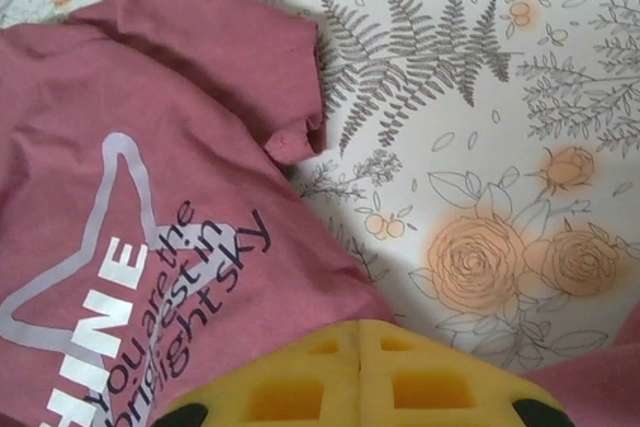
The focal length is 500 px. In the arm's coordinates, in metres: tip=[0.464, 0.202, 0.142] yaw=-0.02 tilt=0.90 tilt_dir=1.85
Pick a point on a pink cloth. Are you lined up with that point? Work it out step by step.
Pink cloth: at (133, 251)
Spot straight below the gripper: (459, 355)
Gap right in the picture: about -0.172 m
Gap up in the picture: about 0.058 m
Picture right, in the arm's axes = (cos(yaw), sin(yaw)) = (cos(-0.02), sin(-0.02)) = (1.000, -0.020)
Picture up, in the arm's axes = (-sin(yaw), cos(yaw)) = (0.020, 1.000)
Move = gap right * picture right + gap up * picture up = -0.172 * (1.000, -0.020) + 0.058 * (0.020, 1.000) = (-0.171, 0.061) m
New position = tip + move = (0.464, 0.202) + (-0.171, 0.061) = (0.293, 0.263) m
Length of the move = sqrt((-0.171)^2 + 0.061^2) = 0.182 m
Lined up (within 0.02 m)? 0.182 >= 0.02, so no
